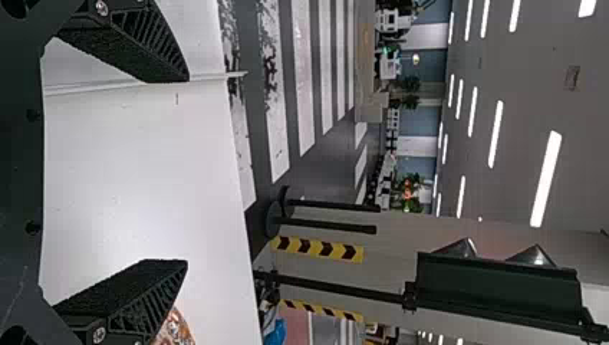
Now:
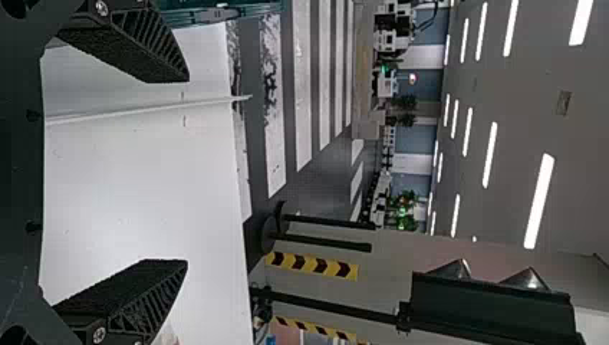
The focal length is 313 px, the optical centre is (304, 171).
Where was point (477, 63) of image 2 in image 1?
[482, 41]
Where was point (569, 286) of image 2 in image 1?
[575, 262]
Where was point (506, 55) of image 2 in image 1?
[512, 30]
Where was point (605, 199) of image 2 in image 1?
out of view
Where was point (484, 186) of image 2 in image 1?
[490, 166]
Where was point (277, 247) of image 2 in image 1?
[283, 232]
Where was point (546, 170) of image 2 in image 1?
[553, 148]
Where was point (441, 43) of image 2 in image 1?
[445, 21]
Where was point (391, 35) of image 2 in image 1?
[393, 14]
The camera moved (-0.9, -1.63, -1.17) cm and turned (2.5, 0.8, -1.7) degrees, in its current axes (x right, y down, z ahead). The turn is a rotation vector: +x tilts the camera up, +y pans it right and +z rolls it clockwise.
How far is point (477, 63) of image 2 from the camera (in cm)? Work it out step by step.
In image 1: (482, 41)
Lens distortion: small
Corrected for the turn = (482, 41) rotated by (-2.5, -0.8, 1.7) degrees = (477, 63)
Shift in x = 477 - 477 = 0 px, too small to triangulate
Depth by eye ≈ 731.5 cm
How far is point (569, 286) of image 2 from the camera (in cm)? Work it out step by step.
In image 1: (575, 262)
Lens distortion: small
Corrected for the turn = (575, 262) rotated by (-2.5, -0.8, 1.7) degrees = (568, 284)
Shift in y = 284 - 286 = -2 px, too small to triangulate
Depth by eye ≈ 222.1 cm
